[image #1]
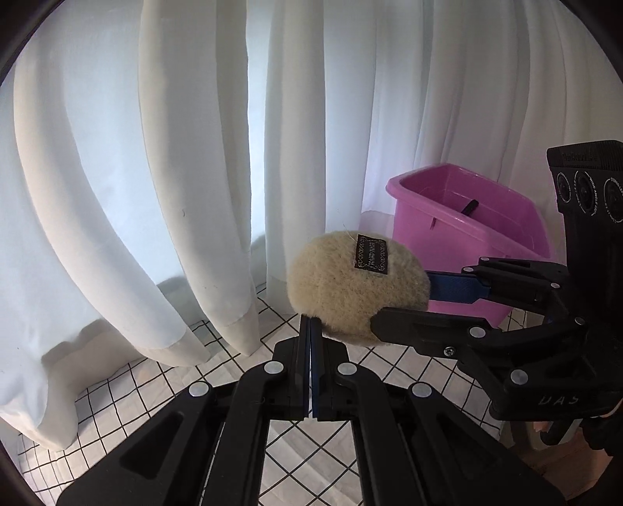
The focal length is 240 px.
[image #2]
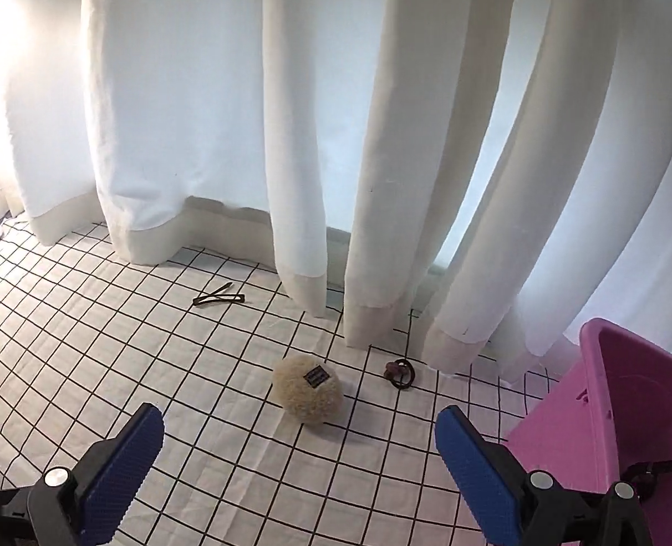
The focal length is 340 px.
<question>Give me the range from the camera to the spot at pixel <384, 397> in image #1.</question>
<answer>Roughly 0.063 meters.</answer>
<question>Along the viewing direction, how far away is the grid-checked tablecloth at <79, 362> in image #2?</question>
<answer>Looks like 0.319 meters.</answer>
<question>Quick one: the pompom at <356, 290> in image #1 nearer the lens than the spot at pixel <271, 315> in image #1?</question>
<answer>yes</answer>
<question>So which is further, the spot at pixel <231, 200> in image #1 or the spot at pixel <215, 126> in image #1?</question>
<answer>The spot at pixel <231, 200> in image #1, it's more distant.</answer>
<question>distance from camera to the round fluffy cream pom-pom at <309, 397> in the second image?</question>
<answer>Estimated at 0.309 meters.</answer>
